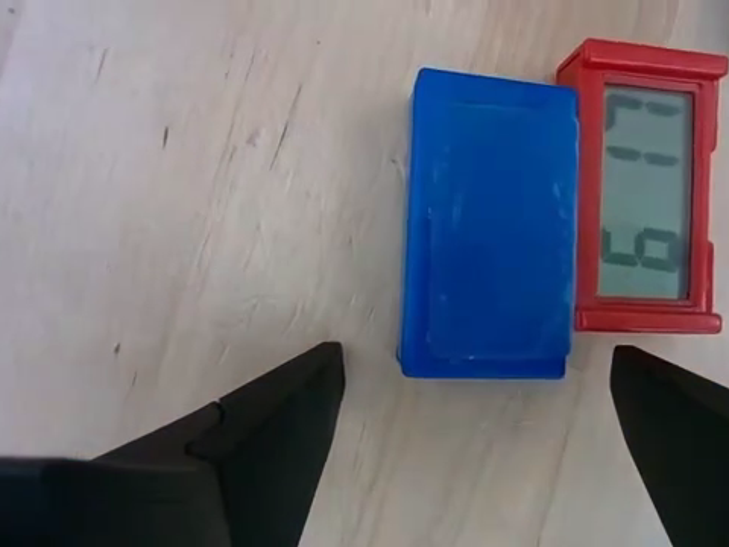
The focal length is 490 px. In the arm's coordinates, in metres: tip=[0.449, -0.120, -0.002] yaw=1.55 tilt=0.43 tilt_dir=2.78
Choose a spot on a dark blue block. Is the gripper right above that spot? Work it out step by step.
Dark blue block: at (489, 268)
Going straight down, the gripper lands at: (473, 364)
Error right in the image: about 0.001 m
Error up in the image: about 0.020 m
Image right, in the arm's axes = (cos(yaw), sin(yaw)) = (cos(1.55), sin(1.55)) = (0.021, 1.000)
Image up, in the arm's axes = (-sin(yaw), cos(yaw)) = (-1.000, 0.021)
Move = error right * image right + error up * image up = 0.001 * (0.021, 1.000) + 0.020 * (-1.000, 0.021) = (-0.020, 0.001) m
New position = tip + move = (0.449, -0.120) + (-0.020, 0.001) = (0.429, -0.119) m
Length of the move = sqrt((-0.020)^2 + 0.001^2) = 0.02002 m
Lined up (within 0.02 m)? 0.02002 >= 0.02, so no
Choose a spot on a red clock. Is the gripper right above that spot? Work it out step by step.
Red clock: at (644, 85)
Going straight down, the gripper lands at: (473, 364)
Error right in the image: about 0.036 m
Error up in the image: about 0.060 m
Image right, in the arm's axes = (cos(yaw), sin(yaw)) = (cos(1.55), sin(1.55)) = (0.021, 1.000)
Image up, in the arm's axes = (-sin(yaw), cos(yaw)) = (-1.000, 0.021)
Move = error right * image right + error up * image up = 0.036 * (0.021, 1.000) + 0.060 * (-1.000, 0.021) = (-0.059, 0.037) m
New position = tip + move = (0.449, -0.120) + (-0.059, 0.037) = (0.390, -0.083) m
Length of the move = sqrt((-0.059)^2 + 0.037^2) = 0.070 m
Lined up (within 0.02 m)? 0.070 >= 0.02, so no
